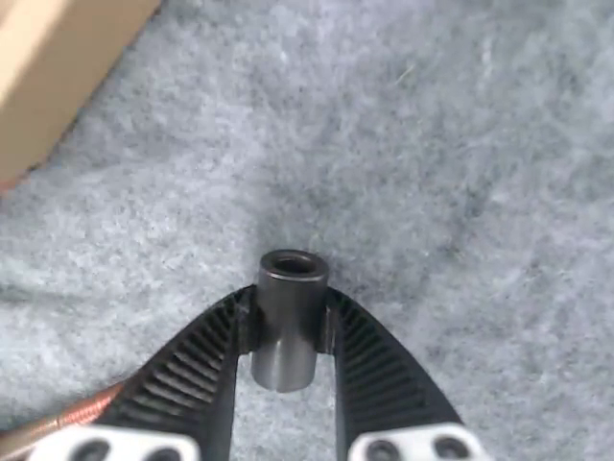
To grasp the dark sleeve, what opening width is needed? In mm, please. roughly 24 millimeters
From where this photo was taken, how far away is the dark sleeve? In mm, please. roughly 107 millimeters
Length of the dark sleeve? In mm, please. roughly 38 millimeters
